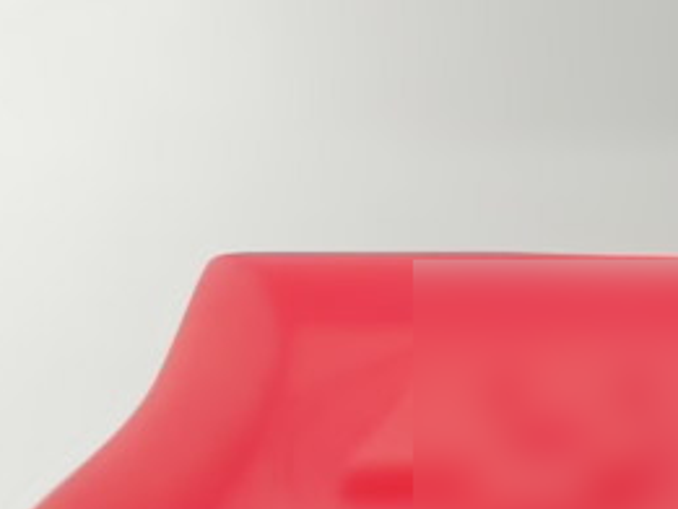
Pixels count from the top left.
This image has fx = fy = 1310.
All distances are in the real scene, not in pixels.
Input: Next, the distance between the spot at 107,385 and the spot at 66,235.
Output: 2.9 centimeters
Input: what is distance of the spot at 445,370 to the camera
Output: 9.2 centimeters
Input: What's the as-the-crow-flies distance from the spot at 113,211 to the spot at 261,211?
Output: 2.6 centimeters
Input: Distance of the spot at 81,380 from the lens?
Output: 25.0 centimeters
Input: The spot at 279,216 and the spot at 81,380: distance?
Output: 4.8 centimeters
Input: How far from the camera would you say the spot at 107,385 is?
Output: 24.9 centimeters
